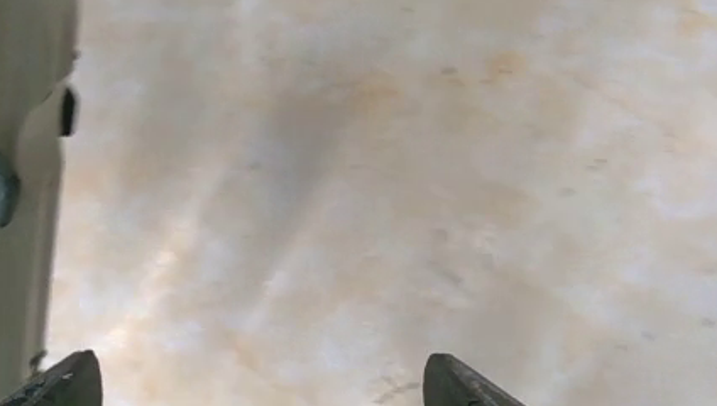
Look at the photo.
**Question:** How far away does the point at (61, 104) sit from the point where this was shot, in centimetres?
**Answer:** 17.1

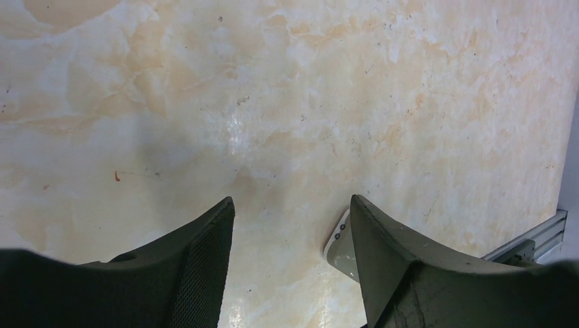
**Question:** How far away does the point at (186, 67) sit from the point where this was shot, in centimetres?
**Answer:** 15.1

